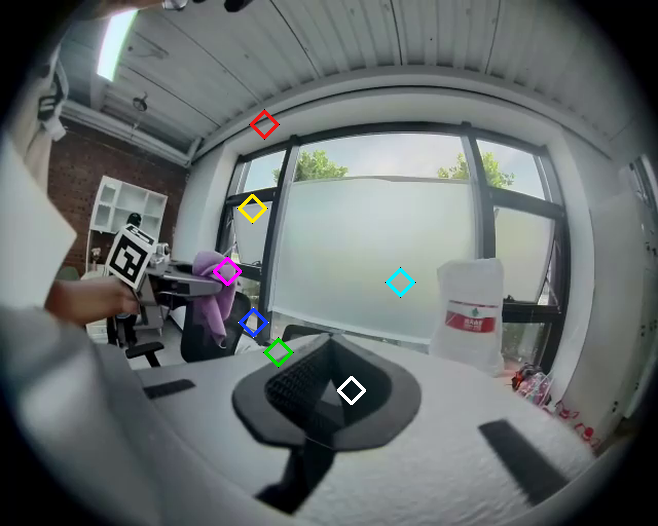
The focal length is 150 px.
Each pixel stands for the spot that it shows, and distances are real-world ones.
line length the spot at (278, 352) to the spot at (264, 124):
2.020 metres
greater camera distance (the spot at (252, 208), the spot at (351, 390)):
the spot at (252, 208)
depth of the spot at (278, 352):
0.081 metres
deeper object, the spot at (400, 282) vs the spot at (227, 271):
the spot at (400, 282)
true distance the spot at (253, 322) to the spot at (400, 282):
1.441 metres
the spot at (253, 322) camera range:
1.437 metres
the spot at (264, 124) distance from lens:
1.277 metres
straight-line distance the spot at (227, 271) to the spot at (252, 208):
1.745 metres
